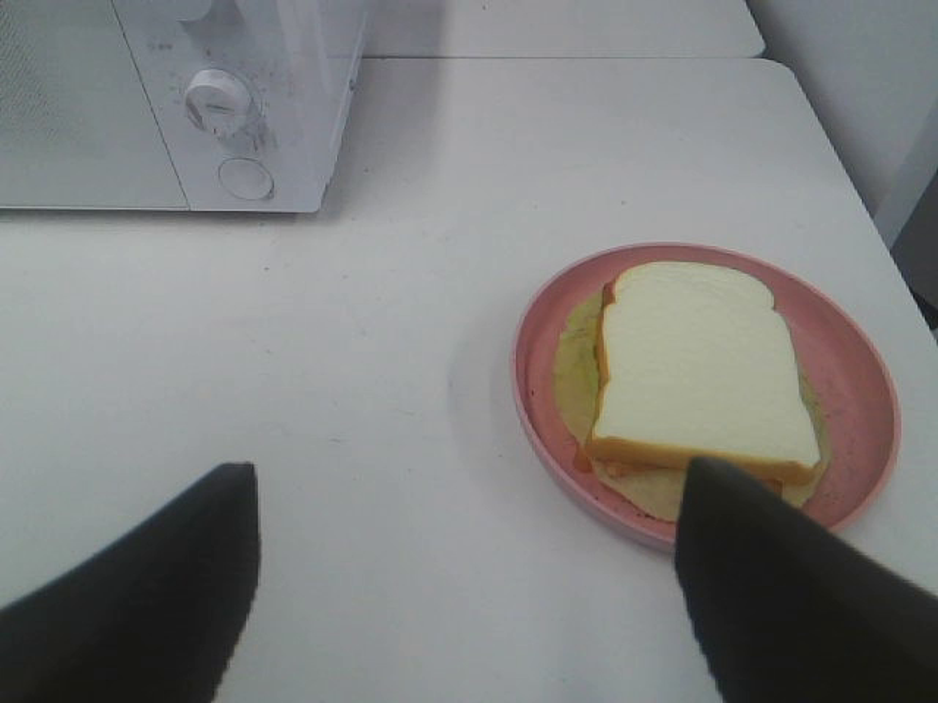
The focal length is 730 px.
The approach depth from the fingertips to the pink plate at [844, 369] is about 11.0 inches.
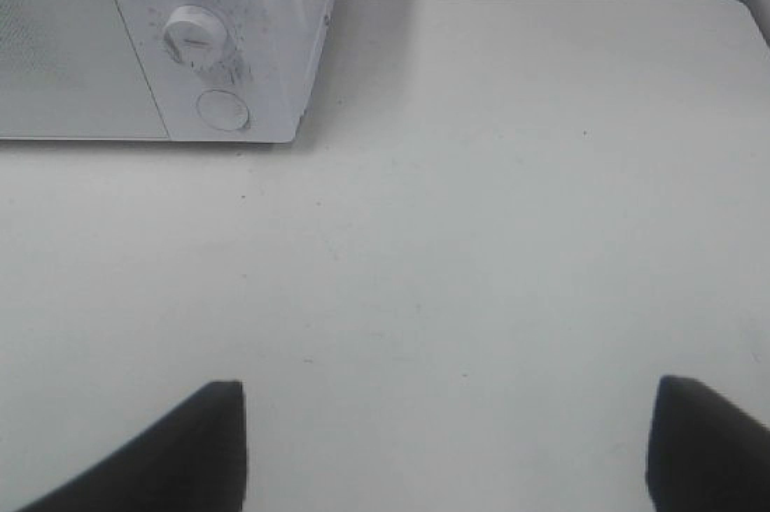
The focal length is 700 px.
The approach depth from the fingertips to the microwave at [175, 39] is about 14.0 inches.
